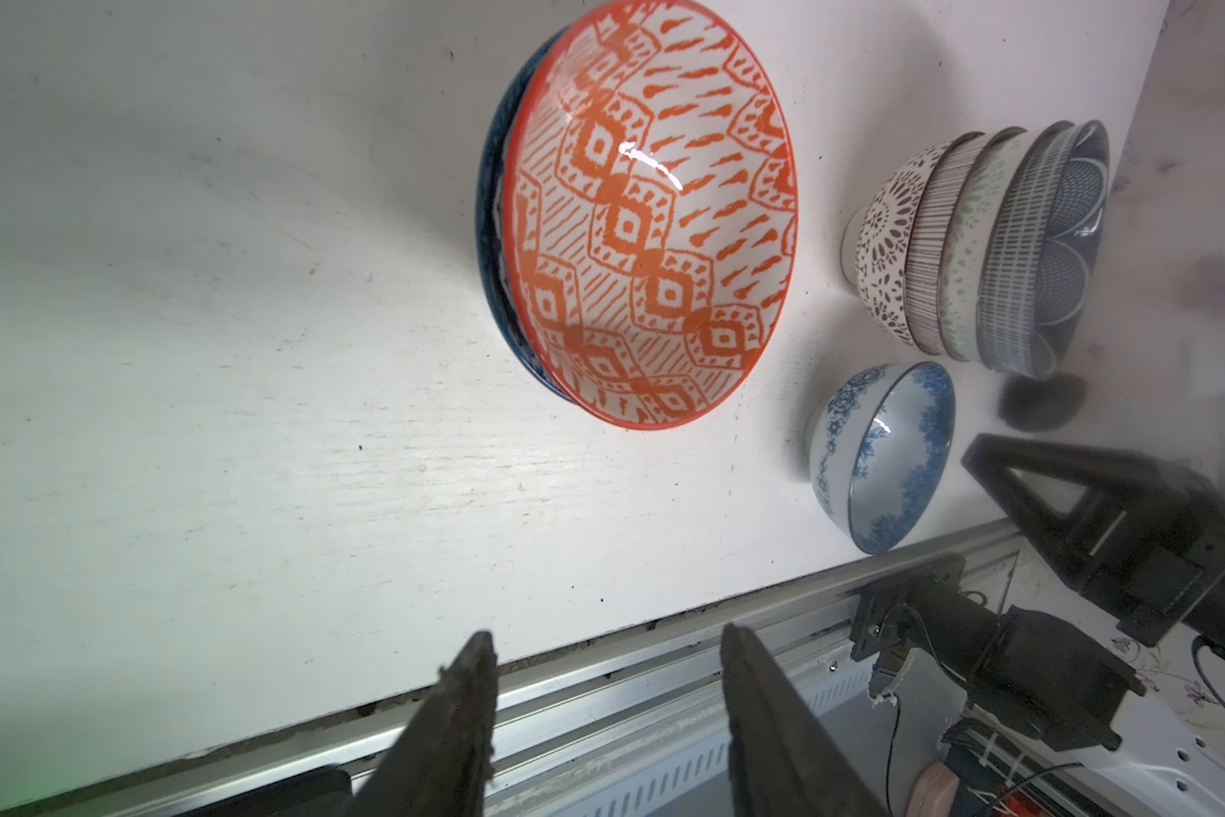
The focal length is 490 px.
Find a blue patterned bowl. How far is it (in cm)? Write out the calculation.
Location: (908, 433)
Edge pixels: (880, 366), (880, 551)
Size in pixels = 551 − 366 = 185 px
Actual size ≈ 11.8 cm
Distance from the camera = focal length × actual size ÷ size in pixels = 490 × 11.8 ÷ 185 = 31.3 cm
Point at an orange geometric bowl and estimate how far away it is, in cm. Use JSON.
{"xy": [651, 206], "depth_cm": 19.9}
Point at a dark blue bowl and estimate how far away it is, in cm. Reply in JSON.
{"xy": [496, 142], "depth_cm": 12.5}
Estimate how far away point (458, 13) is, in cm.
16.7
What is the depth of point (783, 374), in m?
0.308
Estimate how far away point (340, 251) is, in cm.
16.4
